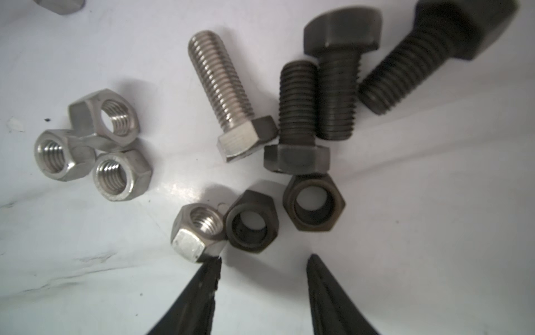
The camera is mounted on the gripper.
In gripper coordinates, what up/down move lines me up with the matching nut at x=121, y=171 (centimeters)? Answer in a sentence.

The TCP, moving up or down in the end effector's frame to center on the matching nut at x=121, y=171, needs to go 3.7 centimeters up.

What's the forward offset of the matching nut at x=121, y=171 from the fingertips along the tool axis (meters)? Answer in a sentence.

In the gripper's forward direction, the gap from the tips to the matching nut at x=121, y=171 measures 0.025 meters.

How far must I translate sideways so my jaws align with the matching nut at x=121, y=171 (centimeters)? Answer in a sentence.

The left-right offset of the matching nut at x=121, y=171 with respect to the end effector is 7.2 centimeters left.

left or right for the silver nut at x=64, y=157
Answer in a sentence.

Measured against the claw, the silver nut at x=64, y=157 lies left.

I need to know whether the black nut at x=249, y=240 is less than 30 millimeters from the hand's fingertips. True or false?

True

